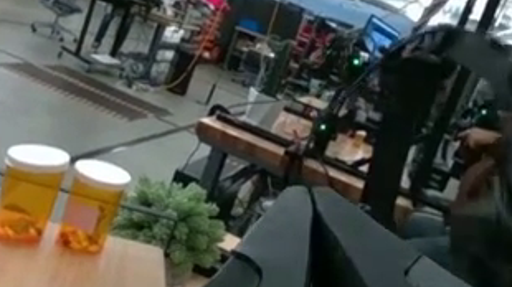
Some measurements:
The pill bottle at <37, 164> is how far from the plant at <184, 231>? Give it in mm. Number only.
270

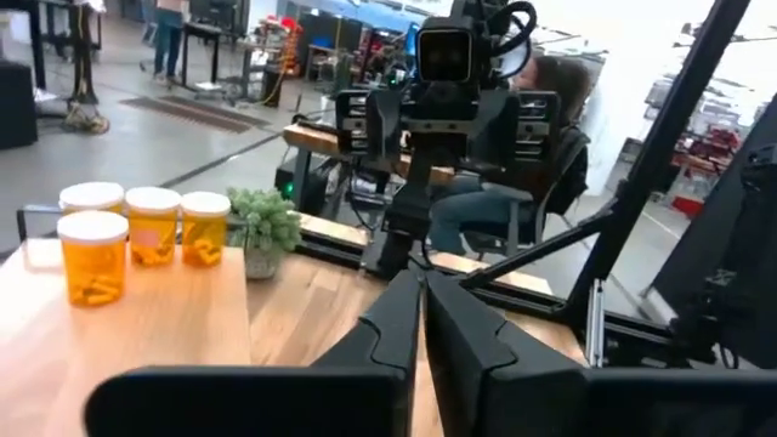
The pill bottle at <92, 231> is how far from the translucent orange bottle at <206, 206>? Give it in mm. Number only.
96

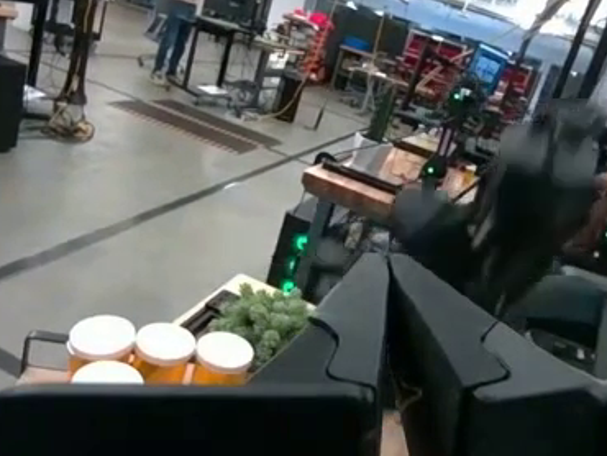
The plant at <264, 315> is how far from the white cap at <223, 348>? Give it in mm. Number only.
222

